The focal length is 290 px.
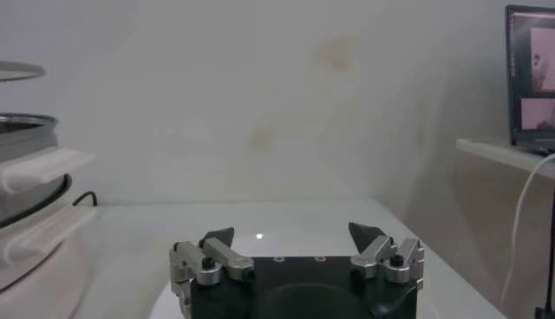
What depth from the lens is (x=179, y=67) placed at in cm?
55.0

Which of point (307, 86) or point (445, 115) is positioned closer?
point (307, 86)

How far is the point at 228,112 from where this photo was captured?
0.588 meters

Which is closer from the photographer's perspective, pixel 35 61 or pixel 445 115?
pixel 35 61

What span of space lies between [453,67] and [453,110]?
9.6 centimetres

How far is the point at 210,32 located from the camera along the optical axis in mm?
538

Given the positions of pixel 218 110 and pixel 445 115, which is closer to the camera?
pixel 218 110

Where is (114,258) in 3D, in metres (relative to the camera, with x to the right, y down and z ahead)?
(-0.256, 0.146, 0.441)

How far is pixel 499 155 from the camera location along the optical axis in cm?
49.5

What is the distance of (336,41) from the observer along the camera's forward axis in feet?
1.872

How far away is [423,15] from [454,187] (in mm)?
412

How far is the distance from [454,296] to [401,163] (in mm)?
351

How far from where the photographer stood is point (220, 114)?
588 mm

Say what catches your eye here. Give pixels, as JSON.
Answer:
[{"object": "steamer", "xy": [35, 186]}]

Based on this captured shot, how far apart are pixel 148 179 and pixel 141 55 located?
9.89 inches

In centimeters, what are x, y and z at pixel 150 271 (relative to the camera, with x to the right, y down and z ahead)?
(-18.8, 15.5, 41.3)

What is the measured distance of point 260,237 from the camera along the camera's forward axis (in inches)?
18.49

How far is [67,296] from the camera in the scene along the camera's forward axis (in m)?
0.315
